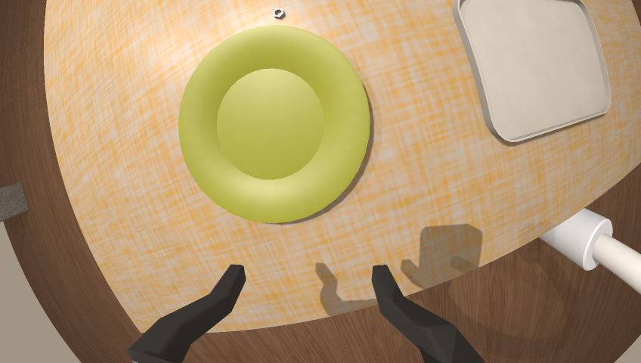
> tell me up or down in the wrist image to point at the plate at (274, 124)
Up.
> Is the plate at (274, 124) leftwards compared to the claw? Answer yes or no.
Yes.
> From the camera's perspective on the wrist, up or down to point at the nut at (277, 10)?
Up.
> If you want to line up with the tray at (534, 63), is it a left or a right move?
Right.
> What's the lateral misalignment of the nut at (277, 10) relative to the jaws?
0.036m left.
